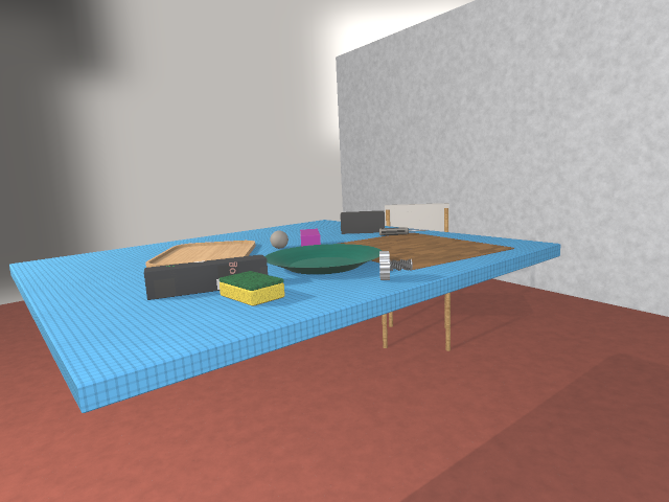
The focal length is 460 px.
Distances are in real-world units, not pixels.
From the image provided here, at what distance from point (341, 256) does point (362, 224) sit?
0.34m

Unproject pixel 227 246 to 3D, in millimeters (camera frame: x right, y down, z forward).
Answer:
(-268, -12, 1151)

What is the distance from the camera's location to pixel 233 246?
3.760 feet

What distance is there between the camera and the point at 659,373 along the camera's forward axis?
92.86 inches

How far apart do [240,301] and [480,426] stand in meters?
1.66

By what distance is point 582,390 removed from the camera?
223.1cm

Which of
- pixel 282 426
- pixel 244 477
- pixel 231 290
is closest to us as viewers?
pixel 231 290

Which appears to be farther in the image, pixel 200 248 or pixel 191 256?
pixel 200 248

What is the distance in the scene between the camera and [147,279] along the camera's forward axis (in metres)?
0.70

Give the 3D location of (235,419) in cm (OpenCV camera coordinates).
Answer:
(-45.6, 77.9, 212.6)

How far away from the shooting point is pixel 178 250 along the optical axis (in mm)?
1126

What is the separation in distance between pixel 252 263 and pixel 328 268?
0.418ft

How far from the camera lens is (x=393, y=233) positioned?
3.912 feet

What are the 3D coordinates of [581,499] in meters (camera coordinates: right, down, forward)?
(0.822, 0.826, 1.533)

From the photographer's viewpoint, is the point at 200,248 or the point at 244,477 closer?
the point at 200,248

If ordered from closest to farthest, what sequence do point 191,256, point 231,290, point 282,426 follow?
point 231,290
point 191,256
point 282,426

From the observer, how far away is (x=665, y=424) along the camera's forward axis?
1927 millimetres

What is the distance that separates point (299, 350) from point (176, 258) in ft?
6.45

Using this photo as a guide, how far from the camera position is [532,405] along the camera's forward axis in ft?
6.97

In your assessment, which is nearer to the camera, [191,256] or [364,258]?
[364,258]

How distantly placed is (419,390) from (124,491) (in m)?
1.36

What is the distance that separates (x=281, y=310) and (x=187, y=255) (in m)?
0.50

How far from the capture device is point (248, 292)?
648mm
